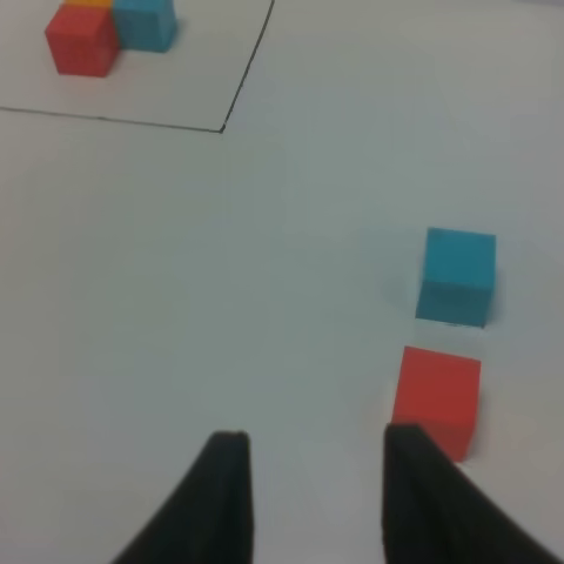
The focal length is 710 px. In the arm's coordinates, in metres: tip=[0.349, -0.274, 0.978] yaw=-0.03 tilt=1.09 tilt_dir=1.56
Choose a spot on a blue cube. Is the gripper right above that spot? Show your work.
Blue cube: at (457, 274)
Going straight down, the gripper lands: below the image
Gap right in the image ≈ 0.089 m
Gap up in the image ≈ 0.209 m
Image right, in the arm's axes = (cos(yaw), sin(yaw)) = (cos(-0.03), sin(-0.03)) = (1.000, -0.030)
Image up, in the arm's axes = (-sin(yaw), cos(yaw)) = (0.030, 1.000)
Move = gap right × image right + gap up × image up = 0.089 × (1.000, -0.030) + 0.209 × (0.030, 1.000) = (0.095, 0.206) m
New position = tip + move = (0.349, -0.274) + (0.095, 0.206) = (0.444, -0.068) m
Length of the move = √(0.095² + 0.206²) = 0.227 m
Lined up (within 0.02 m)? 0.227 ≥ 0.02, so no
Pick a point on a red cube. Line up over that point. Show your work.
Red cube: at (437, 398)
Going straight down, the gripper lands: below the image
Gap right in the image ≈ 0.065 m
Gap up in the image ≈ 0.128 m
Image right, in the arm's axes = (cos(yaw), sin(yaw)) = (cos(-0.03), sin(-0.03)) = (1.000, -0.030)
Image up, in the arm's axes = (-sin(yaw), cos(yaw)) = (0.030, 1.000)
Move = gap right × image right + gap up × image up = 0.065 × (1.000, -0.030) + 0.128 × (0.030, 1.000) = (0.069, 0.126) m
New position = tip + move = (0.349, -0.274) + (0.069, 0.126) = (0.418, -0.148) m
Length of the move = √(0.069² + 0.126²) = 0.144 m
Lined up before moving (within 0.02 m)? 0.144 ≥ 0.02, so no
